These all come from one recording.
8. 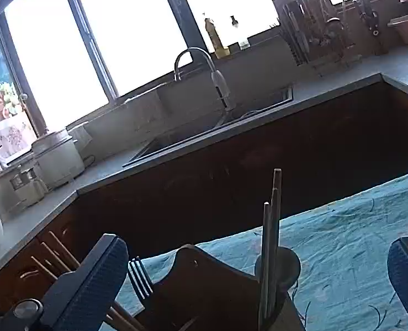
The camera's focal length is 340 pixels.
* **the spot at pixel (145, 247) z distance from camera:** 1.6m
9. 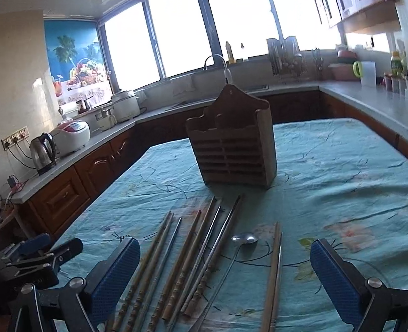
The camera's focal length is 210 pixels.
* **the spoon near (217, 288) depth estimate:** 0.2m
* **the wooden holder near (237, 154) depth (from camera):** 0.4m
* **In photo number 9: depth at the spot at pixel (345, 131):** 0.5m
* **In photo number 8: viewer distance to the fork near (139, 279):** 0.3m
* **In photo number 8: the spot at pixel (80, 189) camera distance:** 1.6m
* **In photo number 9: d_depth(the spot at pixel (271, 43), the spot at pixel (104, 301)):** 1.4m
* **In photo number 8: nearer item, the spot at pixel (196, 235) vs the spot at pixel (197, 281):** The spot at pixel (197, 281)
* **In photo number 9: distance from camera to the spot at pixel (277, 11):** 1.5m
